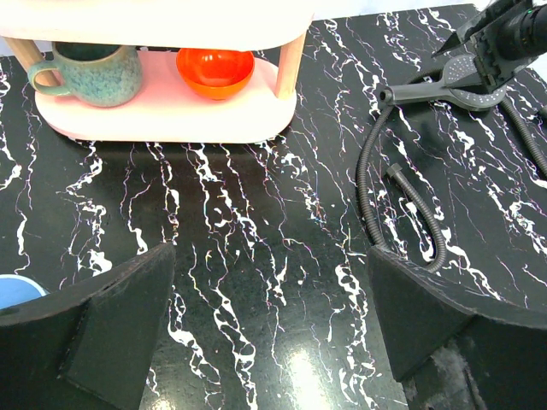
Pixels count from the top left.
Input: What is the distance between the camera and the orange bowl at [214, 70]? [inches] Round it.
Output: Roughly 20 in.
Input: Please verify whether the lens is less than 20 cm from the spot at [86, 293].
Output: Yep.
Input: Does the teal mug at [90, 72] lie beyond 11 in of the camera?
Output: Yep.
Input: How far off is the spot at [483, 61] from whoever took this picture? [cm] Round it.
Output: Roughly 47 cm.
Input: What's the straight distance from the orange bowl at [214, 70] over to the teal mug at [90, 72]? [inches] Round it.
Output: Roughly 7 in.
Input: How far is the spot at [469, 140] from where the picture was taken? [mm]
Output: Roughly 575 mm.
